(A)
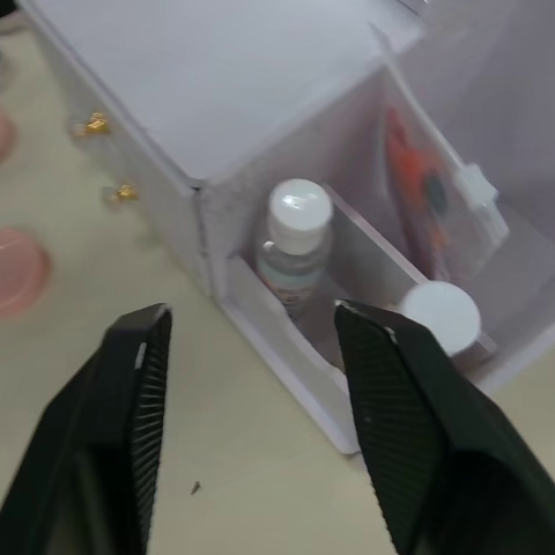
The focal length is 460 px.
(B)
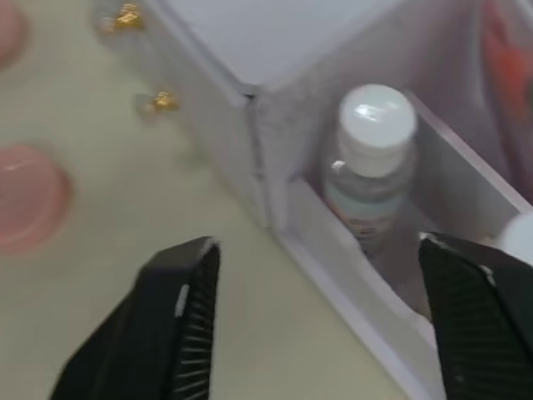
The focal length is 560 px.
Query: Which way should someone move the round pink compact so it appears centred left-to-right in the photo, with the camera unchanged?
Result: right
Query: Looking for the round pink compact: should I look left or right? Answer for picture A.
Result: left
